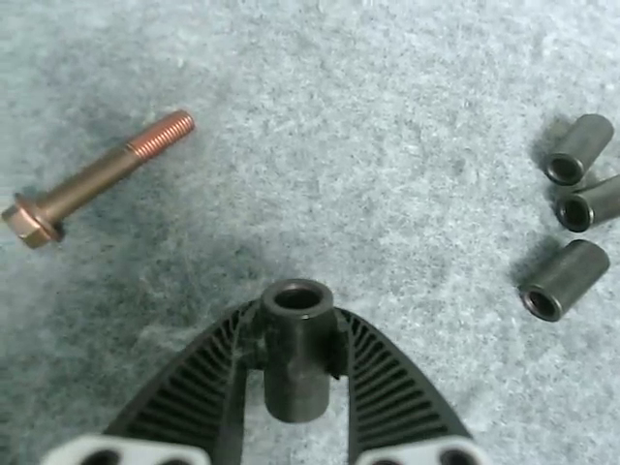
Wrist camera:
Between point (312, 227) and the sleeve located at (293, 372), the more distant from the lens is point (312, 227).
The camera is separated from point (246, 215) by 16.8 cm.
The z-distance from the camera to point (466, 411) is 15.3 cm.
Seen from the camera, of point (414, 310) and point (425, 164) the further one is point (425, 164).
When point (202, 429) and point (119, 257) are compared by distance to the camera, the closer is point (202, 429).
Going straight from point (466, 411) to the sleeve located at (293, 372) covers 7.7 cm.
